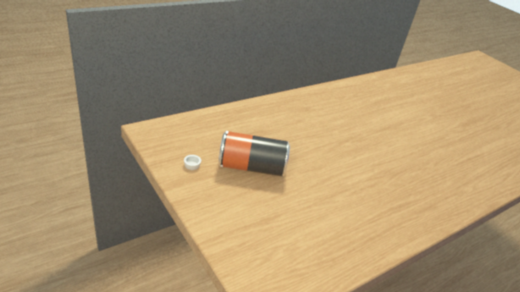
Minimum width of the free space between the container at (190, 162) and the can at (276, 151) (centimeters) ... 3.2 centimeters
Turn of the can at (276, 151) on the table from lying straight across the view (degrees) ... 5 degrees
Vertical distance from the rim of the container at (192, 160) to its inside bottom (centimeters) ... 0.9 centimeters
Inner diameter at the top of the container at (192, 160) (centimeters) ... 2.4 centimeters
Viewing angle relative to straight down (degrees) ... 53 degrees
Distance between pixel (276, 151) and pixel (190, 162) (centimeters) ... 16.0 centimeters
